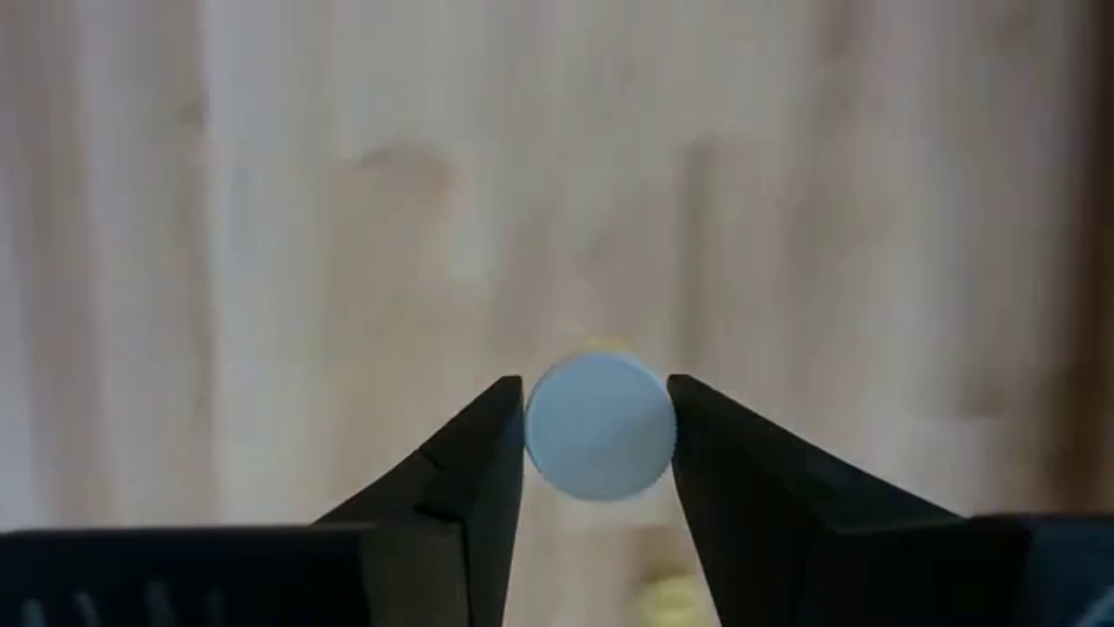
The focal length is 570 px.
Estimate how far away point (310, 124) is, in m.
0.21
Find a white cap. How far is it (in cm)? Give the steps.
Position in the image: (599, 427)
Endpoints: (546, 371), (655, 481)
Size in the image = √((655 - 546)² + (481 - 371)²) = 155 px
Physical size ≈ 2.7 cm
Distance = focal length × physical size / size in the image = 570 × 2.7 / 155 = 9.9 cm
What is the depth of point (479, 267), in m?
0.22
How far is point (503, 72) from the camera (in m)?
0.21
